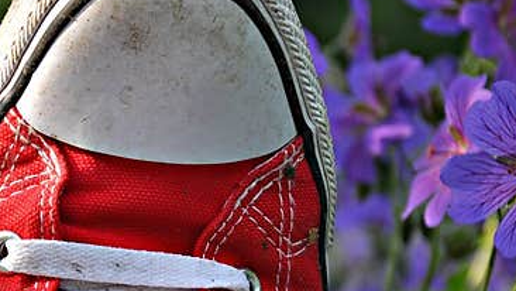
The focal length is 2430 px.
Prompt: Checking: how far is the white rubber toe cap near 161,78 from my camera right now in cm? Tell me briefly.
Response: Estimated at 64.1cm.

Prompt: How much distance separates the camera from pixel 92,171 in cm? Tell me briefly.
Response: Roughly 65.0cm.

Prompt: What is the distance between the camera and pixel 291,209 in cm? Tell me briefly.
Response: 65.2cm.

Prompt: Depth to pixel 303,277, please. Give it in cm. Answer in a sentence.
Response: The depth is 65.6cm.

